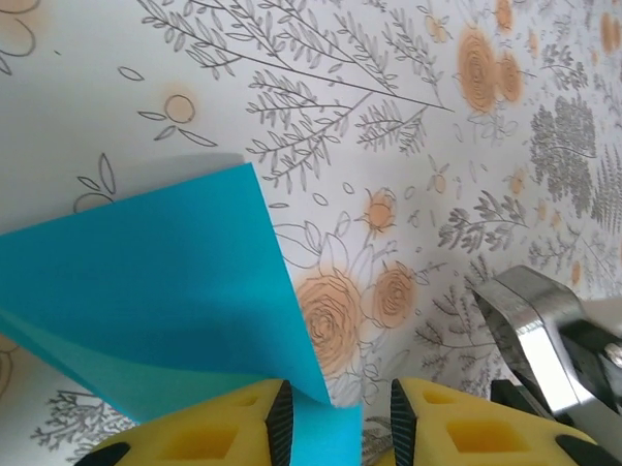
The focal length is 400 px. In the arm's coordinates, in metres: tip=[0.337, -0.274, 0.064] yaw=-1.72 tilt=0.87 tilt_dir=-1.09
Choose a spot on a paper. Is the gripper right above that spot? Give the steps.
Paper: at (146, 280)
Where the gripper would land: (245, 362)
Offset right in the picture ≈ -0.029 m
Offset up in the picture ≈ 0.028 m
Picture right, in the arm's axes = (cos(yaw), sin(yaw)) = (cos(-1.72), sin(-1.72)) = (-0.149, -0.989)
Picture up, in the arm's axes = (-sin(yaw), cos(yaw)) = (0.989, -0.149)
Move = offset right * picture right + offset up * picture up = -0.029 * (-0.149, -0.989) + 0.028 * (0.989, -0.149) = (0.032, 0.025) m
New position = tip + move = (0.337, -0.274) + (0.032, 0.025) = (0.369, -0.249) m
Length of the move = sqrt(0.032^2 + 0.025^2) = 0.041 m
Lined up (within 0.02 m)? 0.041 >= 0.02, so no
